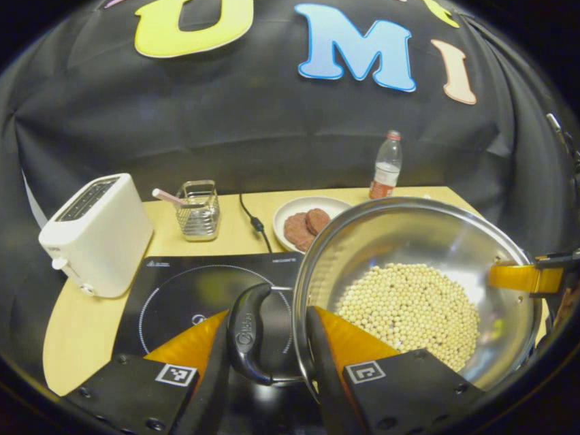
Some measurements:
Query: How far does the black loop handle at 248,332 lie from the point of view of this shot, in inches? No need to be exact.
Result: 4
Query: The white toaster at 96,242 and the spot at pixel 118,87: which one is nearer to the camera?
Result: white toaster at 96,242
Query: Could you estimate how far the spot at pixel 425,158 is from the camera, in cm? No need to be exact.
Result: 61
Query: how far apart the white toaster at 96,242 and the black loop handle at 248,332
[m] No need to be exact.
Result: 0.31
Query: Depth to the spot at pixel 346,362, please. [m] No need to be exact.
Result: 0.08
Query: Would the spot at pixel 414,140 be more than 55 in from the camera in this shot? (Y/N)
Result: N
